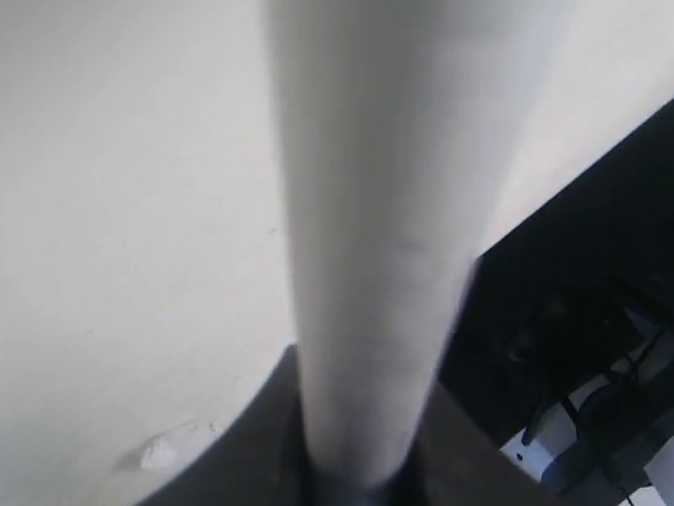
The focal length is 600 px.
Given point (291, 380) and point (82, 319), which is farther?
point (82, 319)

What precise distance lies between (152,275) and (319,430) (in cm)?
9.2

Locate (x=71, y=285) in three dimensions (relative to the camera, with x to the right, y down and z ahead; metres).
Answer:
(-0.070, 0.008, 0.162)

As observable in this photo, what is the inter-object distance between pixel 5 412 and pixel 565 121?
0.613ft

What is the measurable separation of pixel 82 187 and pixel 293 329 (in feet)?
0.269

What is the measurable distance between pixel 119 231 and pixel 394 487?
9.9cm

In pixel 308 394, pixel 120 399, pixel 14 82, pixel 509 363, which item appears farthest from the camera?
pixel 509 363

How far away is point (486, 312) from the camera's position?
33.6 centimetres

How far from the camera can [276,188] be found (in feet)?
0.523

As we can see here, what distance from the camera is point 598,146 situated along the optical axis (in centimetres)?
18.3

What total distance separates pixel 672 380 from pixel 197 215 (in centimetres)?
28.1

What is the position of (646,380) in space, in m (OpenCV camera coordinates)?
(0.201, 0.083, 0.393)

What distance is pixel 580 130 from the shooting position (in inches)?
6.93

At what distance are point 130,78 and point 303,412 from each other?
0.273 ft

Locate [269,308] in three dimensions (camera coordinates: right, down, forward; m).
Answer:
(-0.021, 0.017, 0.189)

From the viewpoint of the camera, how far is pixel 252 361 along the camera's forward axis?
0.203m

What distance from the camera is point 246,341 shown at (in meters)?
0.196

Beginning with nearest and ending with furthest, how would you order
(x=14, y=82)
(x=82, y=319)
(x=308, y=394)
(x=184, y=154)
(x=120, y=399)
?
(x=308, y=394), (x=14, y=82), (x=184, y=154), (x=82, y=319), (x=120, y=399)

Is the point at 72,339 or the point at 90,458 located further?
the point at 90,458

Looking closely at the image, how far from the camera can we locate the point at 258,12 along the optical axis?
128 mm

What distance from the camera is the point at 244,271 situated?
17.6 centimetres

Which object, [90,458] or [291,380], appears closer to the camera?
[291,380]

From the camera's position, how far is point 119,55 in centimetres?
12.6
